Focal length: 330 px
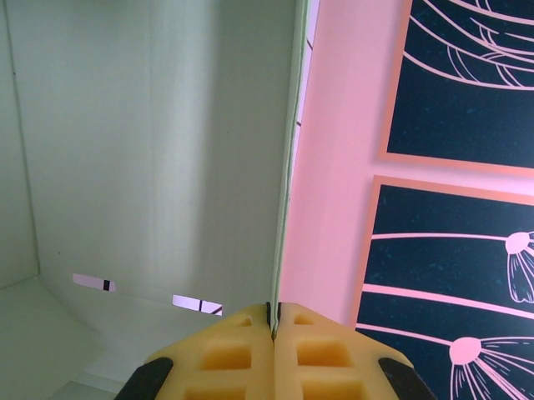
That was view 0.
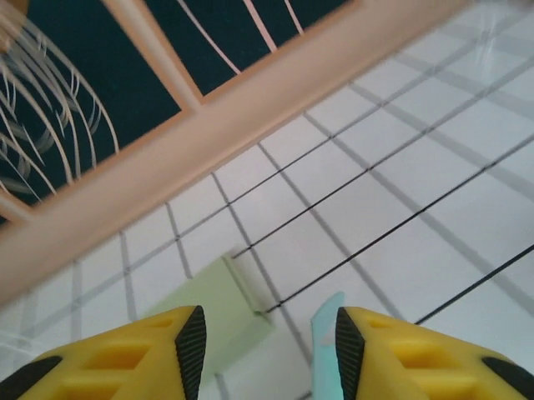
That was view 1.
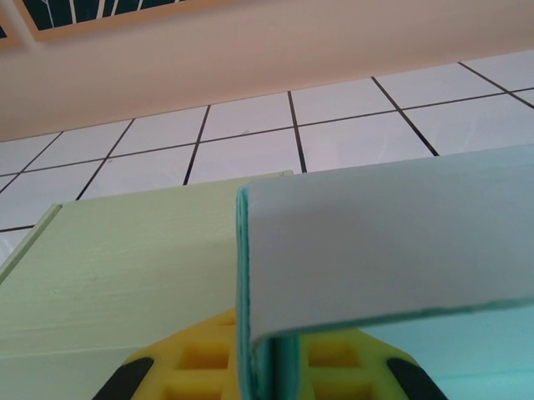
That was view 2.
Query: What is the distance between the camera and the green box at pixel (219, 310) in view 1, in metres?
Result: Approximately 0.373 m.
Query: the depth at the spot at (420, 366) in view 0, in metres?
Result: About 0.432 m from the camera.
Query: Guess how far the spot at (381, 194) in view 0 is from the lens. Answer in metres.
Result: Around 0.442 m.
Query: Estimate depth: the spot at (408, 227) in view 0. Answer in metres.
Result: Somewhere near 0.432 m.
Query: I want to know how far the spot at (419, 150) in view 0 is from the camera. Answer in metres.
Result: Roughly 0.425 m.
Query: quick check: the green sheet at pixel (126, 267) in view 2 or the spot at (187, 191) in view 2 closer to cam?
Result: The green sheet at pixel (126, 267) in view 2 is nearer.
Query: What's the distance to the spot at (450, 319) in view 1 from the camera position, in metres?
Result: Close to 0.313 m.
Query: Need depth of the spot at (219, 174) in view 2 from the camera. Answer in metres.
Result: Around 0.282 m.
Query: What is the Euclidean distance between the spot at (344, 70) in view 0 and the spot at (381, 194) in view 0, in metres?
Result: Somewhere around 0.177 m.
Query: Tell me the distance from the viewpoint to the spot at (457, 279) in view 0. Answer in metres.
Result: The camera is 0.414 m from the spot at (457, 279) in view 0.
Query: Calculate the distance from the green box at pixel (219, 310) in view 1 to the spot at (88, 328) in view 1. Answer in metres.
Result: That's roughly 0.257 m.
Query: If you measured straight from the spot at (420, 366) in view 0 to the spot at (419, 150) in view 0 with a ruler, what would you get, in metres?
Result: My estimate is 0.284 m.
